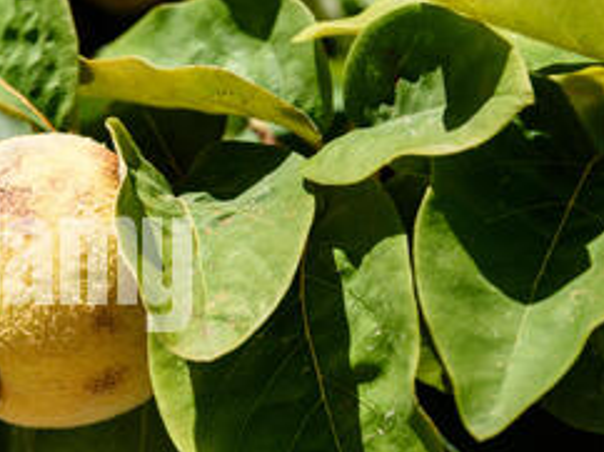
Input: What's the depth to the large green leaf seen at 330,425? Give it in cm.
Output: around 55.9 cm
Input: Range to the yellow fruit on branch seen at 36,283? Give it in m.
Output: around 0.564 m
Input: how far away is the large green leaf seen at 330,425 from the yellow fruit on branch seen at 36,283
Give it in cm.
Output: around 7.9 cm
